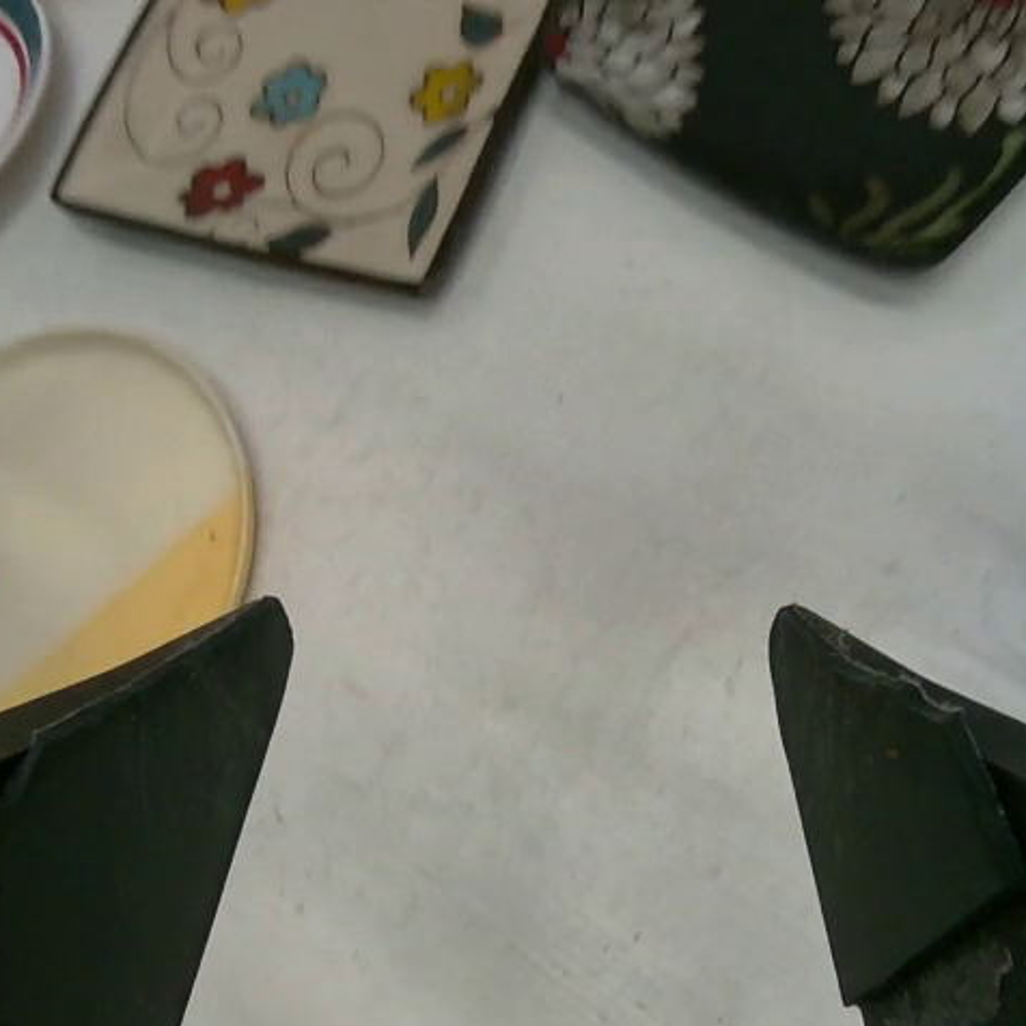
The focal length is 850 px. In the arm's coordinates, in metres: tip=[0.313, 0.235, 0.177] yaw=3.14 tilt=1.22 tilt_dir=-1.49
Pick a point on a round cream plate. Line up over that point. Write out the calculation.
Round cream plate: pixel (67, 516)
Where the gripper would land: (643, 718)
Offset right in the image ≈ -0.250 m
Offset up in the image ≈ 0.091 m
Image right, in the arm's axes = (cos(yaw), sin(yaw)) = (cos(3.14), sin(3.14)) = (-1.000, 0.002)
Image up, in the arm's axes = (-sin(yaw), cos(yaw)) = (-0.002, -1.000)
Move = offset right · image right + offset up · image up = -0.250 · (-1.000, 0.002) + 0.091 · (-0.002, -1.000) = (0.250, -0.091) m
Goal = tip + move = (0.313, 0.235) + (0.250, -0.091) = (0.563, 0.144) m
Length of the move = √(0.250² + (-0.091)²) = 0.266 m
Lined up before the move (within 0.02 m)? 0.266 ≥ 0.02, so no
